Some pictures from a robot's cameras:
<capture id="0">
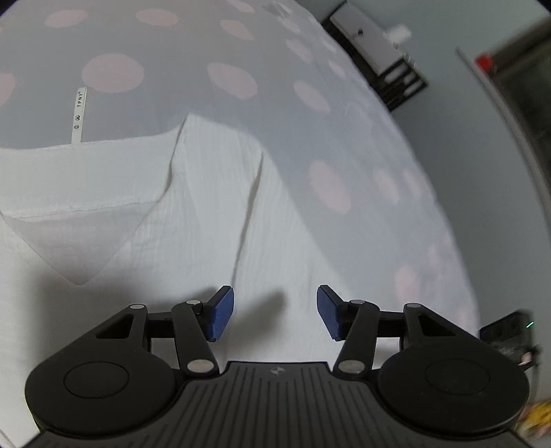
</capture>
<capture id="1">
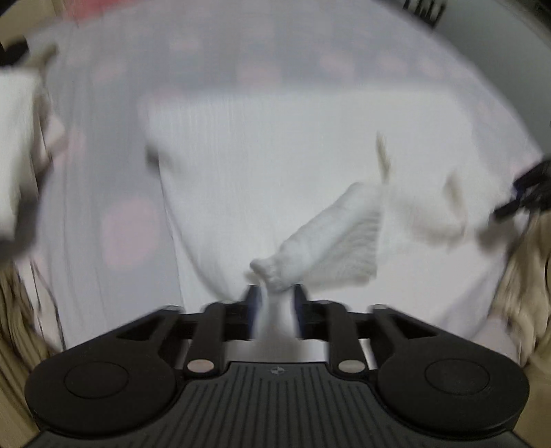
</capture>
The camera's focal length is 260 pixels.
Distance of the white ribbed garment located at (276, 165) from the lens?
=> 9.3 inches
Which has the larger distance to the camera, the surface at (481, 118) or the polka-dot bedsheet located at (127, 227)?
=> the surface at (481, 118)
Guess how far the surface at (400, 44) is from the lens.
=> 16.8 inches
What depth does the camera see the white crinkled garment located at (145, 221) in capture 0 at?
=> 6.5 inches
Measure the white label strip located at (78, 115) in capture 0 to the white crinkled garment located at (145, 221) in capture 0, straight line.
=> 4.9 inches
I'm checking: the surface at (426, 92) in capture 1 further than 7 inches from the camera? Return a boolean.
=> true
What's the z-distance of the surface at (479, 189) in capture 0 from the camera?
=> 40.4 inches
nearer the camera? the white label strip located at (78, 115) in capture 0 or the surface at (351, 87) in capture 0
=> the white label strip located at (78, 115) in capture 0
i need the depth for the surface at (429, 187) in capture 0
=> 21.3 inches
